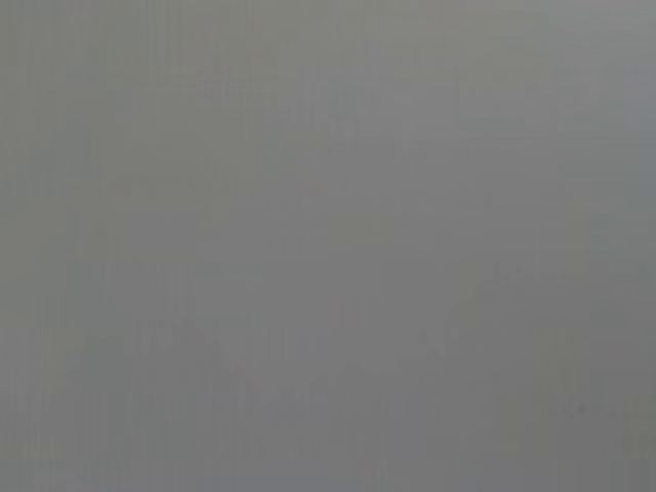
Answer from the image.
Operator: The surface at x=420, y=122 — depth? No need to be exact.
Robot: 19 centimetres.
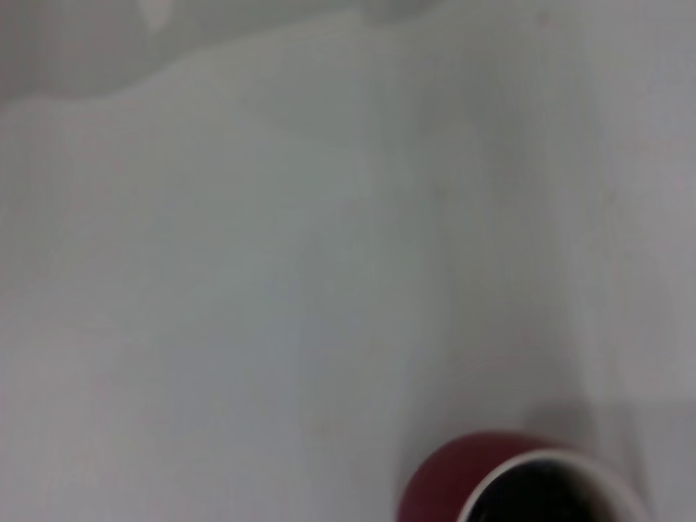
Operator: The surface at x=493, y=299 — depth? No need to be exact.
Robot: 34 centimetres.
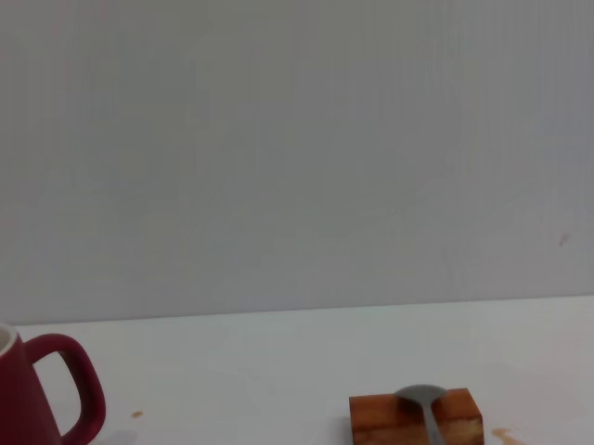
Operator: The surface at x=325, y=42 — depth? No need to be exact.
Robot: 40 centimetres.
